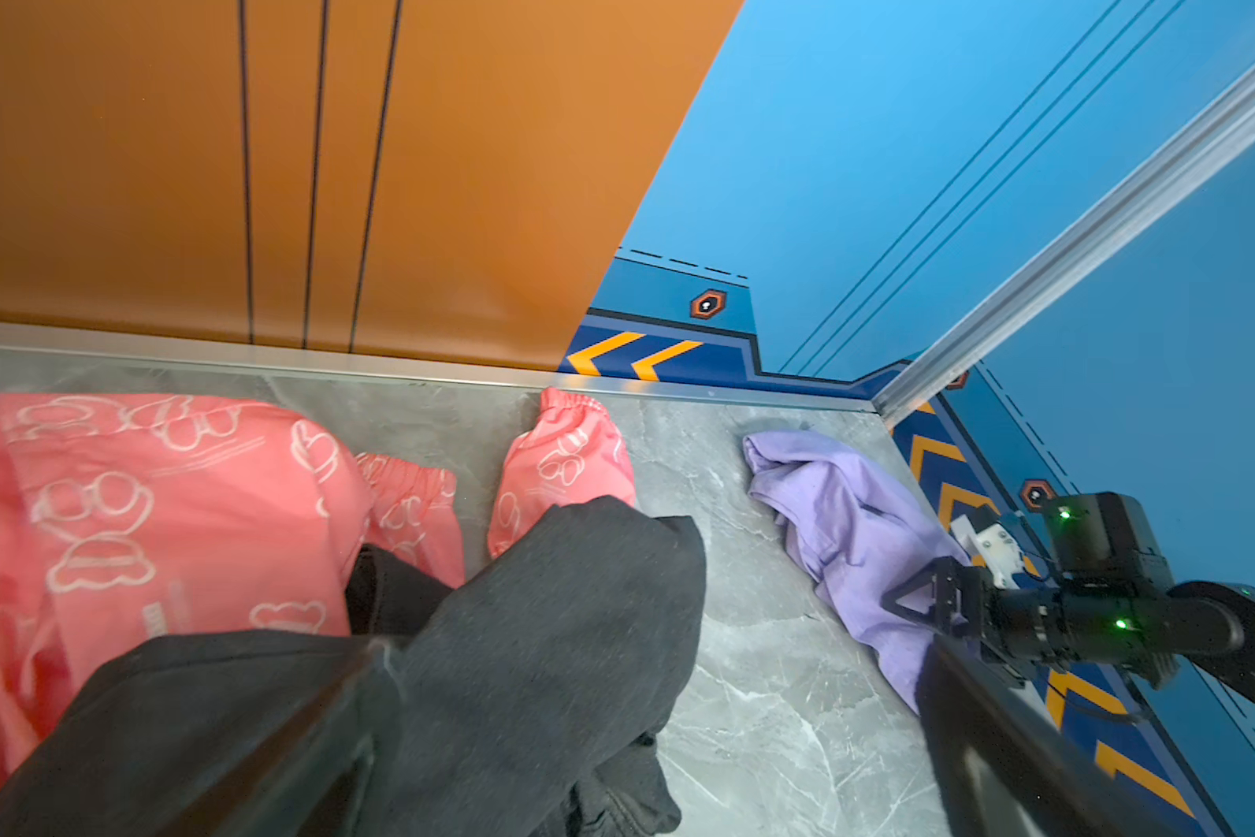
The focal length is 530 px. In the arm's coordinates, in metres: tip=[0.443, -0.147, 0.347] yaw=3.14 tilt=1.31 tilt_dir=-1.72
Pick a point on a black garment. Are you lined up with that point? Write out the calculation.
Black garment: pixel (540, 677)
Spot straight below the gripper: (444, 826)
Offset right in the picture ≈ 0.027 m
Offset up in the picture ≈ 0.050 m
Picture right, in the arm's axes = (cos(yaw), sin(yaw)) = (cos(3.14), sin(3.14)) = (-1.000, 0.002)
Picture up, in the arm's axes = (-sin(yaw), cos(yaw)) = (-0.002, -1.000)
Move = offset right · picture right + offset up · picture up = 0.027 · (-1.000, 0.002) + 0.050 · (-0.002, -1.000) = (-0.027, -0.050) m
New position = tip + move = (0.443, -0.147) + (-0.027, -0.050) = (0.416, -0.197) m
Distance to move = √((-0.027)² + (-0.050)²) = 0.057 m
Lined up (within 0.02 m)? 0.057 ≥ 0.02, so no
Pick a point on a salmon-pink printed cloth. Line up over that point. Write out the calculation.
Salmon-pink printed cloth: pixel (151, 516)
Spot straight below the gripper: (444, 826)
Offset right in the picture ≈ -0.158 m
Offset up in the picture ≈ 0.112 m
Picture right, in the arm's axes = (cos(yaw), sin(yaw)) = (cos(3.14), sin(3.14)) = (-1.000, 0.002)
Picture up, in the arm's axes = (-sin(yaw), cos(yaw)) = (-0.002, -1.000)
Move = offset right · picture right + offset up · picture up = -0.158 · (-1.000, 0.002) + 0.112 · (-0.002, -1.000) = (0.158, -0.112) m
New position = tip + move = (0.443, -0.147) + (0.158, -0.112) = (0.601, -0.259) m
Distance to move = √(0.158² + (-0.112)²) = 0.194 m
Already lined up (within 0.02 m)? 0.194 ≥ 0.02, so no
